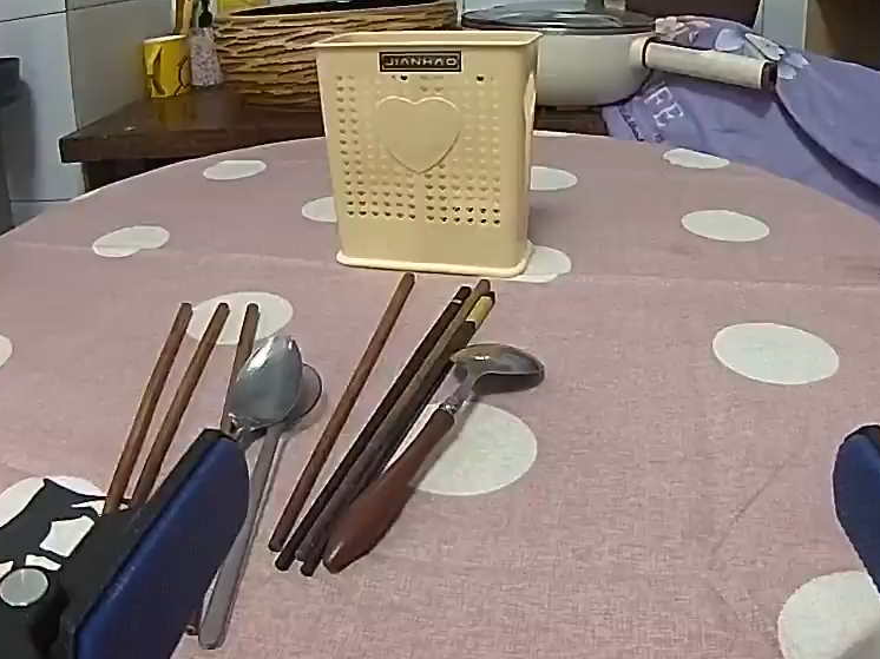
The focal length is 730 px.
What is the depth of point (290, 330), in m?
0.406
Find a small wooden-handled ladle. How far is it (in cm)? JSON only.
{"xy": [370, 518], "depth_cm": 25.2}
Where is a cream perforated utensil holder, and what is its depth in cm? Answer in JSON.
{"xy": [422, 112], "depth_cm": 44.7}
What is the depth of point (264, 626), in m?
0.206
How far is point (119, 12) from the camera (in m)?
1.053
